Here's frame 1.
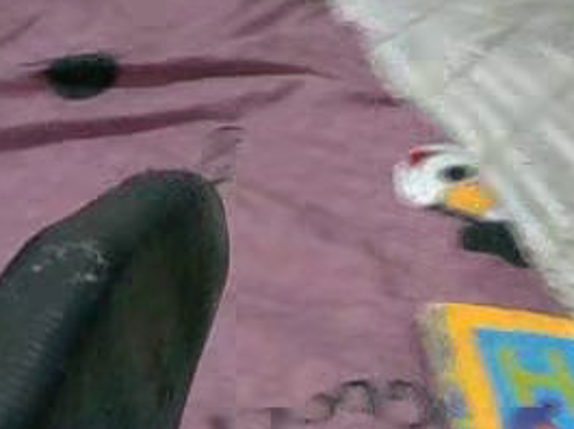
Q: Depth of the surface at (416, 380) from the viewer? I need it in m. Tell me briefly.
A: The depth is 0.396 m.
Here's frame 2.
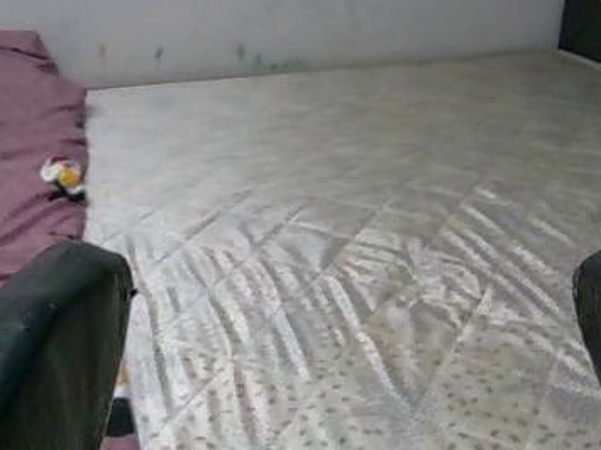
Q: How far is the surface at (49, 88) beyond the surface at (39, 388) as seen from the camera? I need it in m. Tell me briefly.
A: 1.192 m farther.
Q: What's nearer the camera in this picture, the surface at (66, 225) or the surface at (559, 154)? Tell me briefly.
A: The surface at (66, 225) is closer to the camera.
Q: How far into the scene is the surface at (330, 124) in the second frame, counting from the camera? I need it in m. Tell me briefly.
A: It's 1.280 m away.
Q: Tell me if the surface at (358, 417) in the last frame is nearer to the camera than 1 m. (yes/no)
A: yes
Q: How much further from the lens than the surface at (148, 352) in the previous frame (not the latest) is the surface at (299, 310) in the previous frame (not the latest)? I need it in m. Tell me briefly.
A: It's 0.372 m farther away.
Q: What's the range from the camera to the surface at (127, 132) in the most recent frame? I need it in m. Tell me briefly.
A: I'd estimate 1.235 m.
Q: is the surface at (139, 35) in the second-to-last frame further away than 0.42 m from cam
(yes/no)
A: yes
